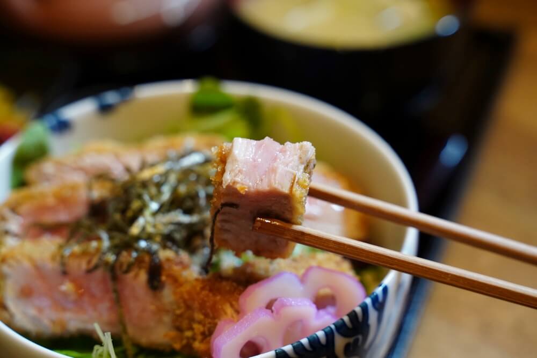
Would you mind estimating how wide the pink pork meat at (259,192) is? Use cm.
2.7 cm.
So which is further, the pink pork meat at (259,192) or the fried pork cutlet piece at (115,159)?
The fried pork cutlet piece.
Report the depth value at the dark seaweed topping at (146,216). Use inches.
10.3 in.
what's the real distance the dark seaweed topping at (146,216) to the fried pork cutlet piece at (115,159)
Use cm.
4.3 cm.
